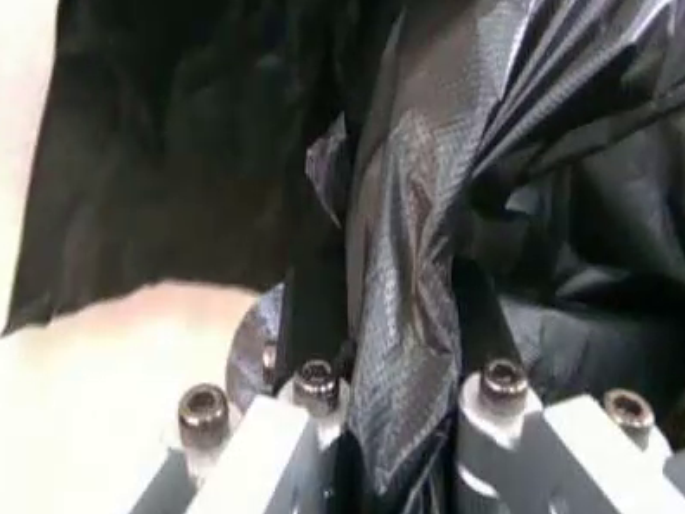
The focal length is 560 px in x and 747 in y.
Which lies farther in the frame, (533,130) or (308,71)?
(308,71)

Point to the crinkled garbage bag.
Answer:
(590, 87)

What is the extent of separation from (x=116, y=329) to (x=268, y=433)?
33.3 cm

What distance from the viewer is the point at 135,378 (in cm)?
40.6

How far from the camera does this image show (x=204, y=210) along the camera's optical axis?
0.350 meters

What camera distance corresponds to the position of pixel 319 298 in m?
0.111

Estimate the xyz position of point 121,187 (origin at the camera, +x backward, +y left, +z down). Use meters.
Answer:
(-0.327, 0.131, -0.031)

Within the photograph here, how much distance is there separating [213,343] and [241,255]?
0.253ft

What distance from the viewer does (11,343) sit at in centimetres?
35.3

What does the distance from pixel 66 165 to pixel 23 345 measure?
0.351ft

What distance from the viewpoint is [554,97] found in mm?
111

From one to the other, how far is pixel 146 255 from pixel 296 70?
0.132 m

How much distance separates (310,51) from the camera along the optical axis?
32.4 cm

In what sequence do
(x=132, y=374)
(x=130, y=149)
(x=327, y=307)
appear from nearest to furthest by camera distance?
(x=327, y=307)
(x=130, y=149)
(x=132, y=374)

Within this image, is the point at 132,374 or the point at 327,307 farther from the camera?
the point at 132,374

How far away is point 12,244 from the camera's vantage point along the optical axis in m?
0.327

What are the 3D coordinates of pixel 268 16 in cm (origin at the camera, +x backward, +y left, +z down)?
(-31.0, 4.1, -10.1)

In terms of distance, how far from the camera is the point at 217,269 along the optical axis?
14.79 inches
